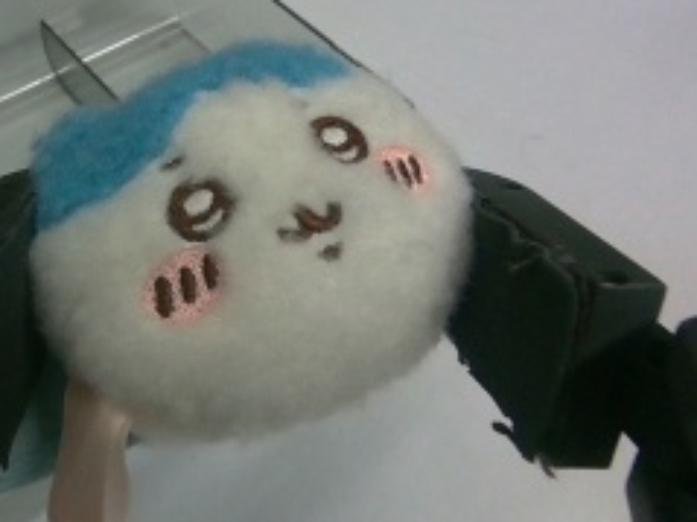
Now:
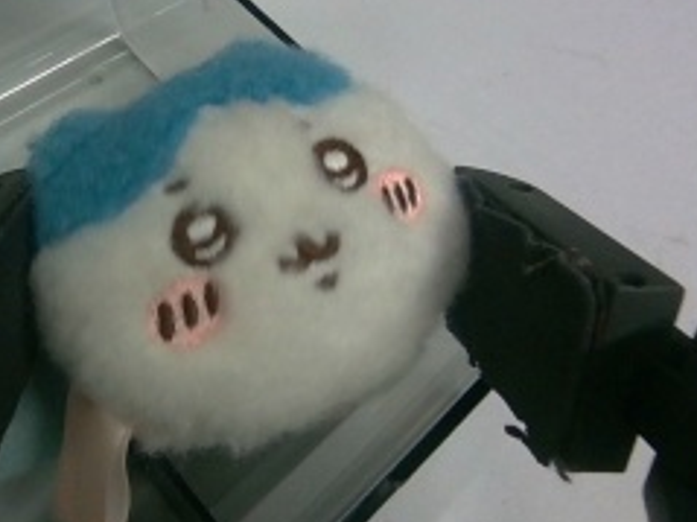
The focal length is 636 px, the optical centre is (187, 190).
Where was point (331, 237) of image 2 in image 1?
moved
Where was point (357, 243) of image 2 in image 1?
moved
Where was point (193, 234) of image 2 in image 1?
moved
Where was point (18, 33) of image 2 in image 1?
[116, 18]
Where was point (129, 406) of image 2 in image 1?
moved
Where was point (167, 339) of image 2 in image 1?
moved
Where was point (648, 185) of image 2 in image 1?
[520, 109]
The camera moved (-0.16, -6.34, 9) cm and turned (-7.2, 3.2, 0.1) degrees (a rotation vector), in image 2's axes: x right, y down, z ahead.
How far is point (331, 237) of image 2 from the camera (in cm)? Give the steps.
In image 1: it moved, so can't triangulate
Depth by eye ~ 6.8 cm
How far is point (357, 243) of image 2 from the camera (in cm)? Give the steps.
In image 1: it moved, so can't triangulate
Depth by eye ~ 6.9 cm
